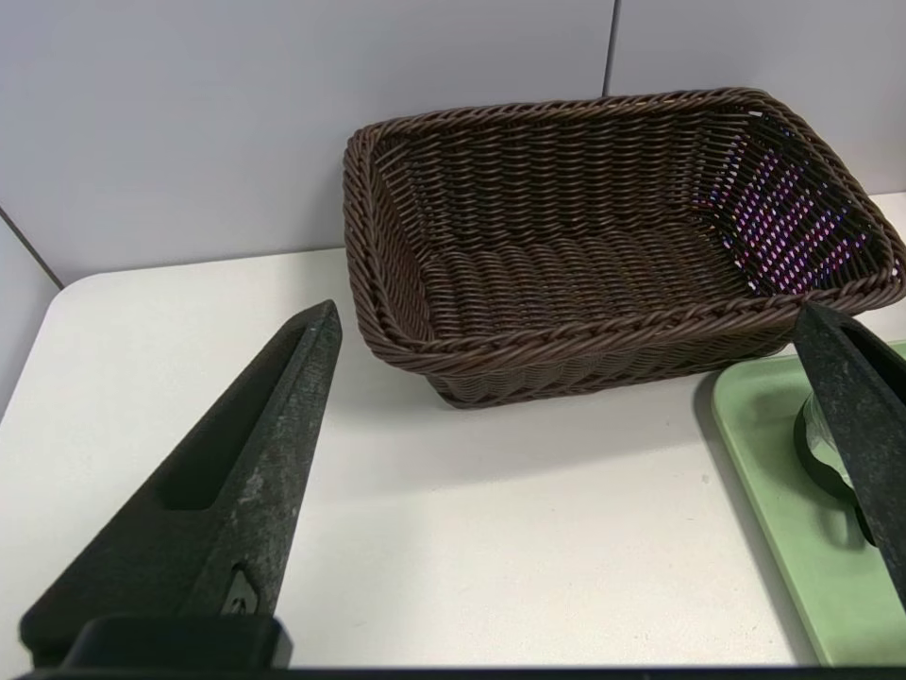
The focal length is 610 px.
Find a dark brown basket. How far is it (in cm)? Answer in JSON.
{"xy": [595, 242], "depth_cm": 46.0}
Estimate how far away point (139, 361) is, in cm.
39.7
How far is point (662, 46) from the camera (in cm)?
39.1
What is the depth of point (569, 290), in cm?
42.8
